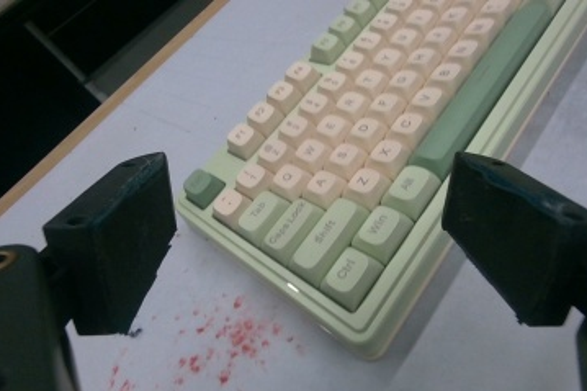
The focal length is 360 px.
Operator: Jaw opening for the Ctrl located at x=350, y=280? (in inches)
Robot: 0.6 inches
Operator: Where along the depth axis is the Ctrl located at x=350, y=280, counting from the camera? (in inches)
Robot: 5.5 inches
